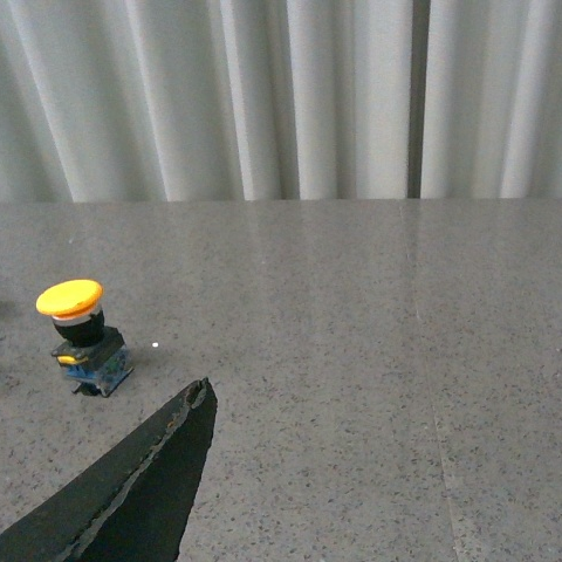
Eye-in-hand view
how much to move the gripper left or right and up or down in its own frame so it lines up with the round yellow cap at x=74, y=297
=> It's 19.3 cm to the left and 9.1 cm down.
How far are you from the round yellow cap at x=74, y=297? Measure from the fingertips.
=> Estimated at 28.3 cm.
